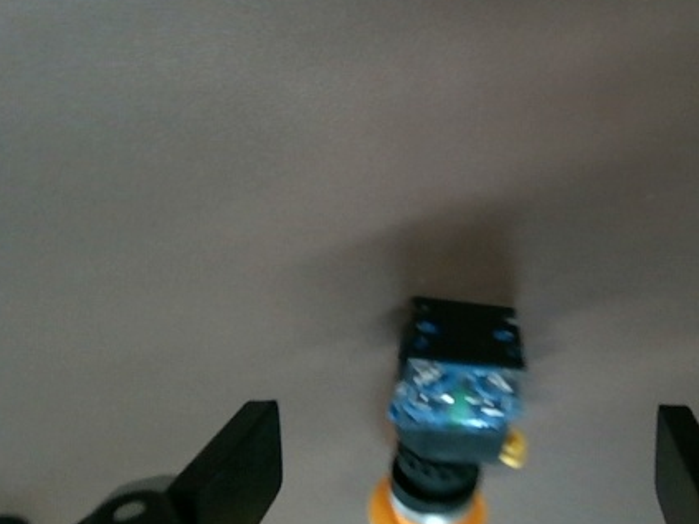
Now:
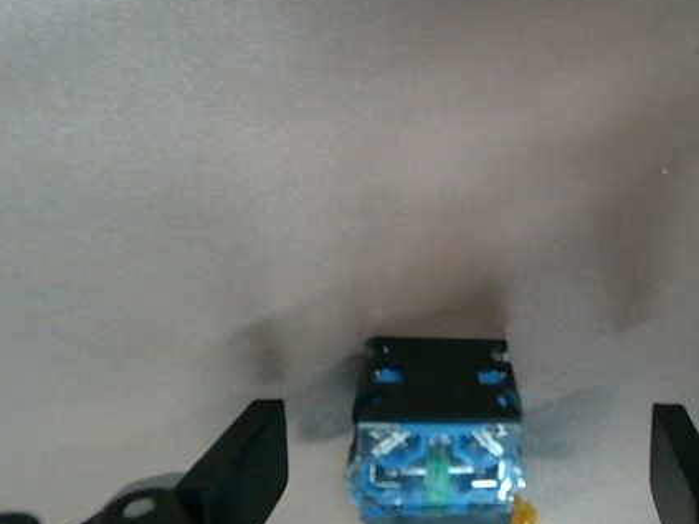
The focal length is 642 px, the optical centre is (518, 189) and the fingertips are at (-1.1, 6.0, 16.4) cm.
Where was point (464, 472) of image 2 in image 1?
[480, 403]
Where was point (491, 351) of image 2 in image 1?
[503, 315]
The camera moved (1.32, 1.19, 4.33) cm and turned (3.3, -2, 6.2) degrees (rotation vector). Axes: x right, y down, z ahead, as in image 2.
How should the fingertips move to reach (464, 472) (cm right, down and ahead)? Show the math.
Match in image 1: (480, 403)
Lens distortion: small
Corrected for the turn = (480, 403) rotated by (-3.3, 2, -6.2) degrees = (528, 446)
Parallax in x = 528 - 464 = 64 px
Pixels from centre = 528 - 518 = 10 px
Depth = (focal length × move right - pixels from centre × move ahead) / parallax = (642 × 1.32 - 10 × 4.33) / 64 = (847.44 - 43.3) / 64 = 804.14 / 64 = 12.6 cm
Right of the camera = (x - centre x) × depth / focal length = (464 - 518) × 12.6 / 642 = -1.1 cm
Down from the camera = (y - centre y) × depth / focal length = (472 - 189) × 12.6 / 642 = 5.6 cm
Offset = (right, down, depth) - fingertips = (-1.1, 5.6, 12.6) - (-1.1, 6.0, 16.4) = (0.0, -0.4, -3.8) cm
Is that point where the fingertips would close? maybe
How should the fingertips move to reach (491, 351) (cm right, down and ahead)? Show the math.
Match in image 1: (503, 315)
Lens distortion: small
Corrected for the turn = (503, 315) rotated by (-3.3, 2, -6.2) degrees = (541, 354)
Parallax in x = 541 - 491 = 50 px
Pixels from centre = 541 - 518 = 23 px
Depth = (focal length × move right - pixels from centre × move ahead) / parallax = (642 × 1.32 - 23 × 4.33) / 50 = (847.44 - 99.59) / 50 = 747.85 / 50 = 15.0 cm
Right of the camera = (x - centre x) × depth / focal length = (491 - 518) × 15.0 / 642 = -0.6 cm
Down from the camera = (y - centre y) × depth / focal length = (351 - 189) × 15.0 / 642 = 3.8 cm
Offset = (right, down, depth) - fingertips = (-0.6, 3.8, 15.0) - (-1.1, 6.0, 16.4) = (0.5, -2.2, -1.4) cm
Is that point where the fingertips would close? no
